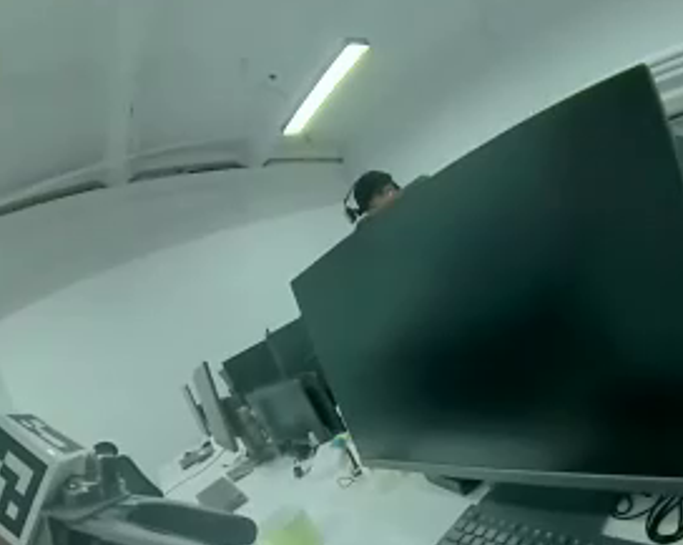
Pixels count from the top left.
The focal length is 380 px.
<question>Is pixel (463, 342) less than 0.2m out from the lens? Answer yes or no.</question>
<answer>No</answer>
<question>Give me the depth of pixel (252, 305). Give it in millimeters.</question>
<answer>Roughly 4173mm</answer>
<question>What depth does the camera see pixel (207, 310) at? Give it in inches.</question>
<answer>Roughly 156.4in</answer>
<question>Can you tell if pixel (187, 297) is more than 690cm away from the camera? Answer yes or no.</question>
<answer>No</answer>
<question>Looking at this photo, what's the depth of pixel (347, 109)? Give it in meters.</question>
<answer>Roughly 4.673m</answer>
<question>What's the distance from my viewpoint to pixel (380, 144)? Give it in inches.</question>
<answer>Roughly 188.5in</answer>
